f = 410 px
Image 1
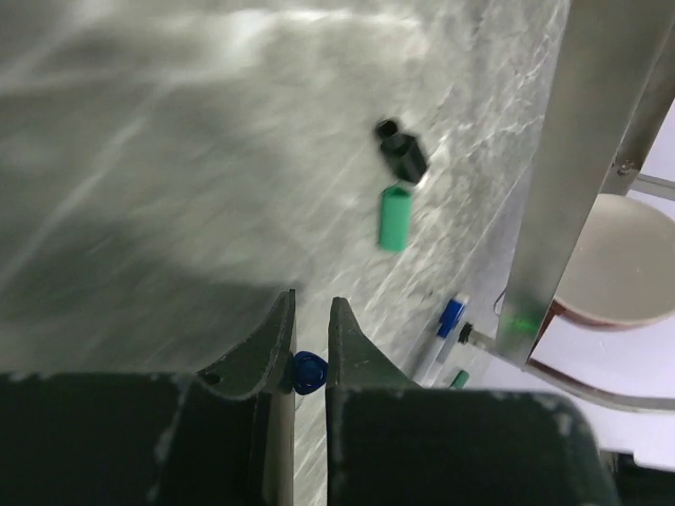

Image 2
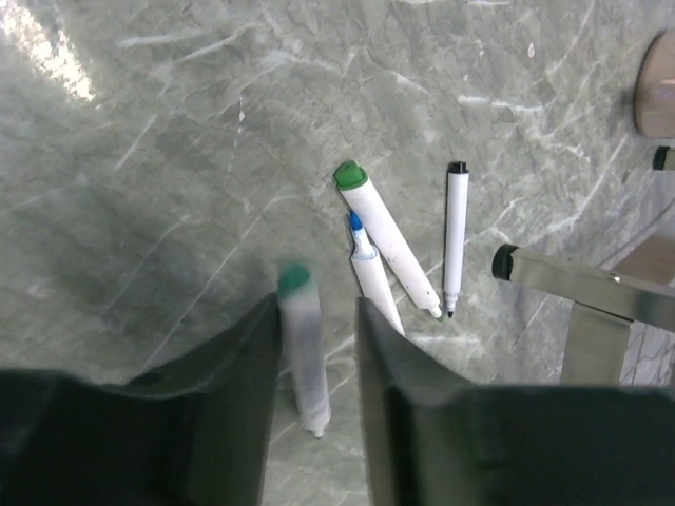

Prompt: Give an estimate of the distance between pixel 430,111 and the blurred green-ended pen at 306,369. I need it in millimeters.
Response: 128

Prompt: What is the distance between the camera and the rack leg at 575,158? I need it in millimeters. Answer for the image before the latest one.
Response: 174

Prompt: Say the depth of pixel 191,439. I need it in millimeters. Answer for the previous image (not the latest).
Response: 46

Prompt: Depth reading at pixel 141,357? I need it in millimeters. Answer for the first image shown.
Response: 116

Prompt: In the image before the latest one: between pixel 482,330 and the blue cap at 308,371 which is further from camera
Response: pixel 482,330

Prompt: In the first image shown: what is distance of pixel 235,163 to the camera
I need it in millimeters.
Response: 114

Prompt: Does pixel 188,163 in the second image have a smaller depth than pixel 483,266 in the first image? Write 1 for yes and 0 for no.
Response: 1

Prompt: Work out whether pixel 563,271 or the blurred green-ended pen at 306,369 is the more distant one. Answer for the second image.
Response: pixel 563,271

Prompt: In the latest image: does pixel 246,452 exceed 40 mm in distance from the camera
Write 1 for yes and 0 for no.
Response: 1

